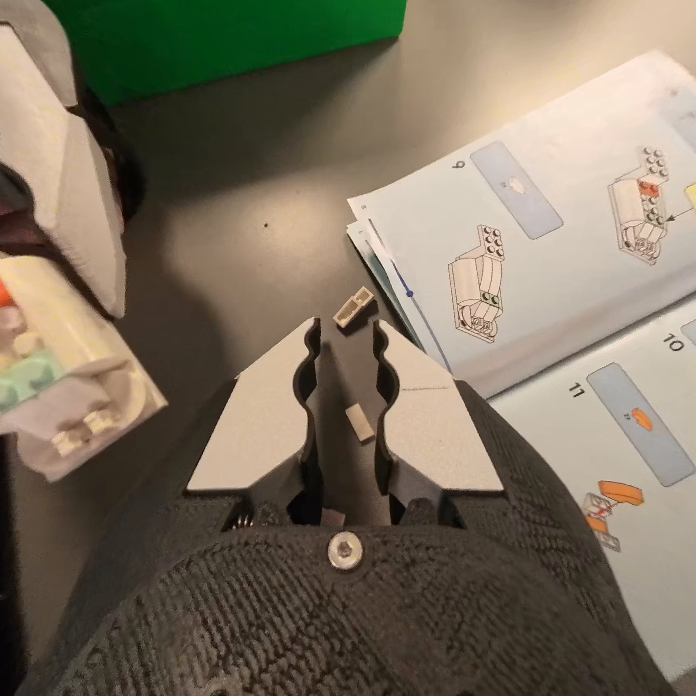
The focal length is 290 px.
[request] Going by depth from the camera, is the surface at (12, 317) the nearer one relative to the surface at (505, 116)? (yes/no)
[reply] Yes
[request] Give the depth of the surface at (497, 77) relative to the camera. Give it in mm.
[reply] 190 mm
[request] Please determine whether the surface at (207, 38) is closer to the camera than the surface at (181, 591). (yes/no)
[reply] No
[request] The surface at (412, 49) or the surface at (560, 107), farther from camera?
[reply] The surface at (412, 49)
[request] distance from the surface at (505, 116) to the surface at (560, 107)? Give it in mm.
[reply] 44 mm
